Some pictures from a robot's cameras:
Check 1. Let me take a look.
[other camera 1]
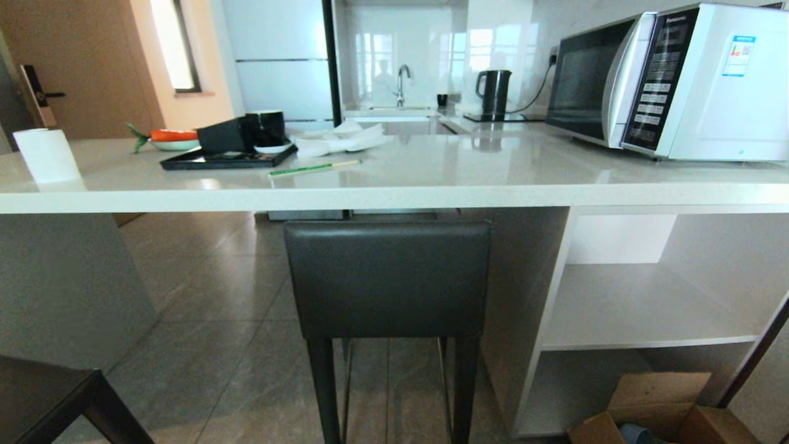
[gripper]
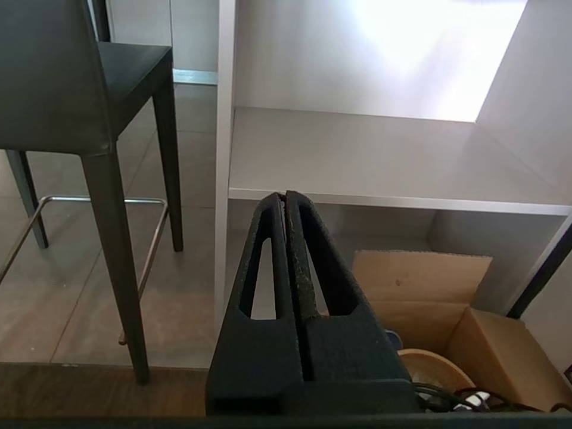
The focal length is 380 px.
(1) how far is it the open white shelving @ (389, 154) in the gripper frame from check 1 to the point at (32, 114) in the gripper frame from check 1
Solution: Around 56.3 cm.
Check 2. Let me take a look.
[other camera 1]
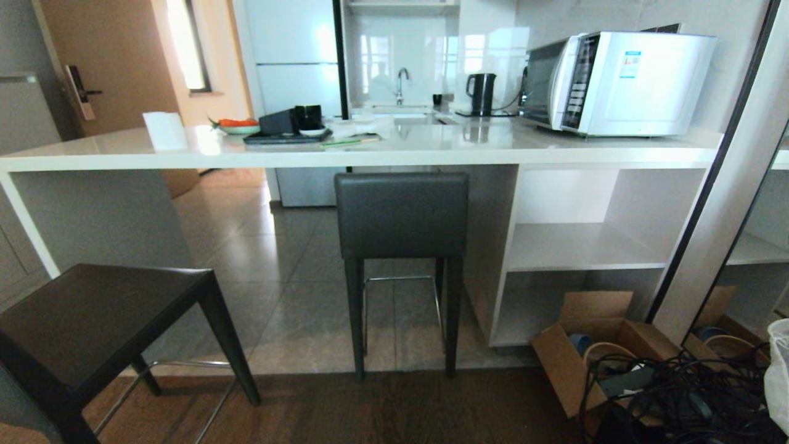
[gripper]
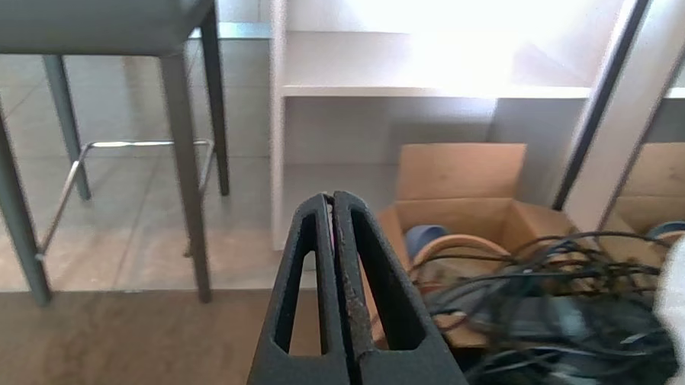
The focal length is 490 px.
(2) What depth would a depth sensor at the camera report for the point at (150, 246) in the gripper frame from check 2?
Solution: Around 116.5 cm.
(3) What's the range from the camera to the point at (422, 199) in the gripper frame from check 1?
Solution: Around 60.5 cm.
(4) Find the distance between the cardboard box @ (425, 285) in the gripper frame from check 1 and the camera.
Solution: Around 71.4 cm.
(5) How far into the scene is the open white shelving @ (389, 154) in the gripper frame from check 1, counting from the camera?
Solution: Around 71.5 cm.
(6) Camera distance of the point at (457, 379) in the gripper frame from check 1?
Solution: Around 68.7 cm.
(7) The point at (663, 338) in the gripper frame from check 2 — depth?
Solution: Around 56.4 cm.
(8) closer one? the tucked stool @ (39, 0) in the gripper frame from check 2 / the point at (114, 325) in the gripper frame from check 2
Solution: The tucked stool @ (39, 0) in the gripper frame from check 2.
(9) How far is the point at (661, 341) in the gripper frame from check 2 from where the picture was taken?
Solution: Around 56.3 cm.
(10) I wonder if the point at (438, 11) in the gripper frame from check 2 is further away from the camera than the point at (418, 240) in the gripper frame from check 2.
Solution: Yes.
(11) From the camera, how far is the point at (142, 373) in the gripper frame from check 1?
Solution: Around 75.3 cm.
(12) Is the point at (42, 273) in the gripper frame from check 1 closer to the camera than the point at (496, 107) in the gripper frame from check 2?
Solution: Yes.
